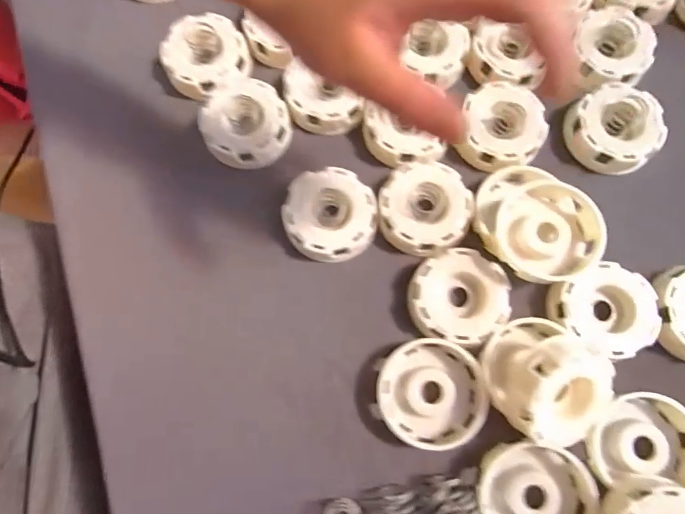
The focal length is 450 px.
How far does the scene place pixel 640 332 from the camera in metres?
0.30

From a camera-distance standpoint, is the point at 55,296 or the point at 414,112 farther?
the point at 55,296

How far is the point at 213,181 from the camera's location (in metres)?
0.35

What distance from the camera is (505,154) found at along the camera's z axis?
13.09 inches

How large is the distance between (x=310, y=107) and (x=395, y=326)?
176 millimetres

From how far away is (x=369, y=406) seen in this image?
0.31 metres

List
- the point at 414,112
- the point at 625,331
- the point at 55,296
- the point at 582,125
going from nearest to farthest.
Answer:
the point at 414,112
the point at 625,331
the point at 582,125
the point at 55,296

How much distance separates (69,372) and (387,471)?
31.0 centimetres

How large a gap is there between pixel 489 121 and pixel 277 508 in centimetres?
31.9

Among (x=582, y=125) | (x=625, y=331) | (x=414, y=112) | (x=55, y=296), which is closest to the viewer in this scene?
(x=414, y=112)

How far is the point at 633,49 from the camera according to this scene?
349mm

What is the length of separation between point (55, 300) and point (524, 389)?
0.42 metres

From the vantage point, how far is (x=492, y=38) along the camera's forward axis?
35.1cm

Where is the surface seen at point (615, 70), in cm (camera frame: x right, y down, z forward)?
(20.9, -14.2, 34.7)

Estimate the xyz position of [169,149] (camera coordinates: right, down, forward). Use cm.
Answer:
(-13.5, -8.4, 35.5)

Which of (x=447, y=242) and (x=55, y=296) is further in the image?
(x=55, y=296)

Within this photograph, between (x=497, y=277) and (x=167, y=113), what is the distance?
0.933ft

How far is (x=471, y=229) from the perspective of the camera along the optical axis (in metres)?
0.34

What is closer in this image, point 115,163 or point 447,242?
point 447,242

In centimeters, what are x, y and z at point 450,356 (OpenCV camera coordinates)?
(7.5, 7.0, 31.7)

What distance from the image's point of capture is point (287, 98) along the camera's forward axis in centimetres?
34.7

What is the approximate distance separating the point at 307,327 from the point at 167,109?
210 mm

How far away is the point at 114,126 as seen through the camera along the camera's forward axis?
0.36 m
